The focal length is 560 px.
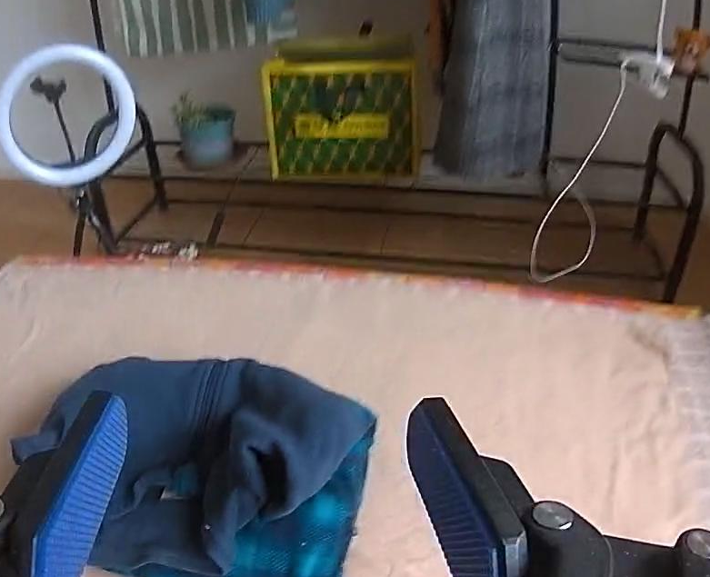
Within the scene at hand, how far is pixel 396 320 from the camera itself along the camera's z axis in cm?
69.0

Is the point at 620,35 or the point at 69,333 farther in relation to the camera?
the point at 620,35

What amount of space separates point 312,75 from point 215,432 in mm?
837

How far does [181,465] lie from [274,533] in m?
0.096

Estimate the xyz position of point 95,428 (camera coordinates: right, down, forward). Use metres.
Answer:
(-0.045, 0.025, 0.089)

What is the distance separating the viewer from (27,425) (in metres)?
0.551

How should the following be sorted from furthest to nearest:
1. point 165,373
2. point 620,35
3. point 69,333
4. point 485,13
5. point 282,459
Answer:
point 620,35
point 485,13
point 69,333
point 165,373
point 282,459

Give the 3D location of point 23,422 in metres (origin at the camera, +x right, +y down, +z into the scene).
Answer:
(-0.377, 0.164, 0.556)

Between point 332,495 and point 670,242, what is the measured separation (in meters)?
1.370

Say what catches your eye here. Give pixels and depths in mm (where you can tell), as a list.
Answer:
- bed (529, 350): 639 mm
- yellow box (340, 118): 1118 mm
- ring light (65, 118)

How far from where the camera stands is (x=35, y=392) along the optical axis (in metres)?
0.597

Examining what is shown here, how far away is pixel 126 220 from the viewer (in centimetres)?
150.7

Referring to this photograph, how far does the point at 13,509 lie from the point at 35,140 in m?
2.171

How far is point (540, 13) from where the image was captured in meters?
0.923

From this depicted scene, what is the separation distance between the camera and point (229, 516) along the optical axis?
0.354 m

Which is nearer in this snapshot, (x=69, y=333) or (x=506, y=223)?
(x=69, y=333)

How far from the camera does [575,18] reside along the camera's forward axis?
1261mm

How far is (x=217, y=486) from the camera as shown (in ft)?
1.232
